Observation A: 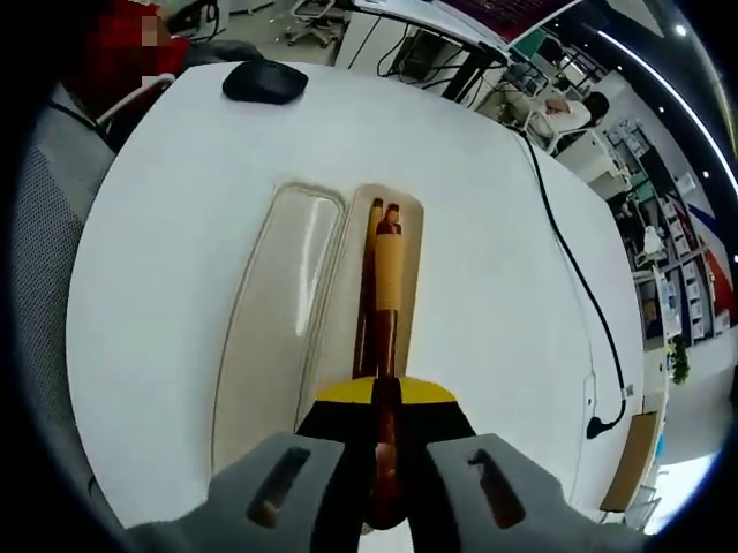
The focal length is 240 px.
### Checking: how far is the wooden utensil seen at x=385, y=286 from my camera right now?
134 millimeters

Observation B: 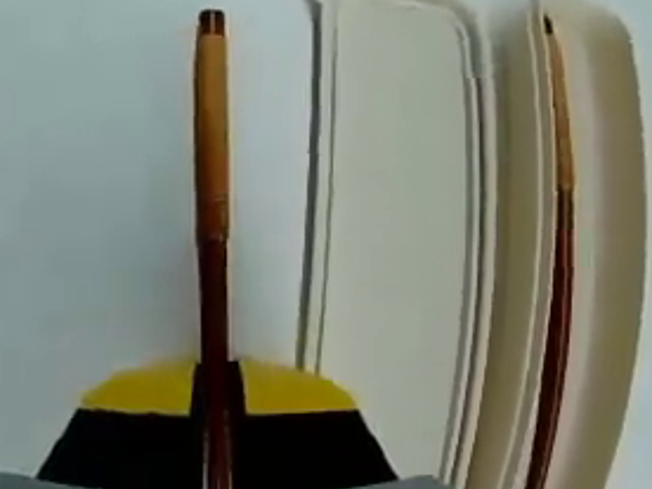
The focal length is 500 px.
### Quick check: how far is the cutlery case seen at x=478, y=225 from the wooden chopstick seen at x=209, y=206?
82 millimeters

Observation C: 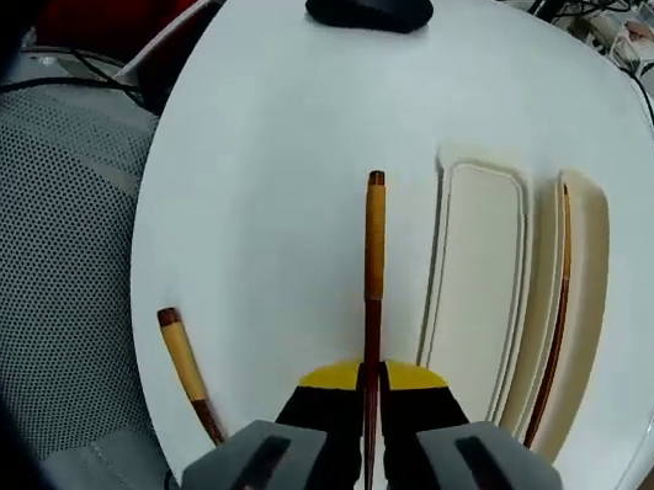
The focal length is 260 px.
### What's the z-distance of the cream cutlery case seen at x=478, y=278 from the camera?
118 millimeters

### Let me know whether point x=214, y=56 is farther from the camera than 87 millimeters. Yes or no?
yes

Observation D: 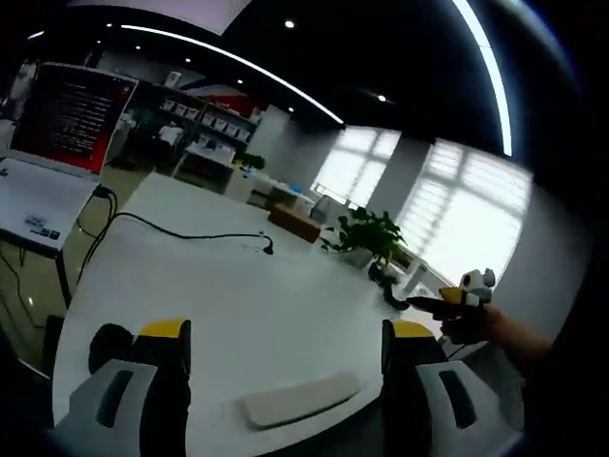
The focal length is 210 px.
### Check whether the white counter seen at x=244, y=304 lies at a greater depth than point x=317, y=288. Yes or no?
no

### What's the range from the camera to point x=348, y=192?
3649 millimeters

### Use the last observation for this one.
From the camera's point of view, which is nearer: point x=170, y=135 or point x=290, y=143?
point x=170, y=135

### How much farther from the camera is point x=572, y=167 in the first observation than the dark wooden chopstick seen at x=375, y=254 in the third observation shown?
2184 millimeters

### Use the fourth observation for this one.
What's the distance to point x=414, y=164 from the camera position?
2620 millimeters

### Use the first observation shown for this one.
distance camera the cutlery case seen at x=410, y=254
159 millimeters

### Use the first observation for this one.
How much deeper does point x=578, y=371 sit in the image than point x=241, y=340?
95 millimeters

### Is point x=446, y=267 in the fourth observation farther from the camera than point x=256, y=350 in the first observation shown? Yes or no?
yes

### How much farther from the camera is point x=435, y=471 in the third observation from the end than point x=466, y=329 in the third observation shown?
34 millimeters

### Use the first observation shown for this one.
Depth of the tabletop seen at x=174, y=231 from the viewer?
124 millimeters

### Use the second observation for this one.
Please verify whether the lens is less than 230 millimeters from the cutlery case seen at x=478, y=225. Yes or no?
yes

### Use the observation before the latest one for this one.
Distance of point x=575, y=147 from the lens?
120 millimeters

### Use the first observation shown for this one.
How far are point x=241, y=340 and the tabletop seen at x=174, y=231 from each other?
94 millimeters

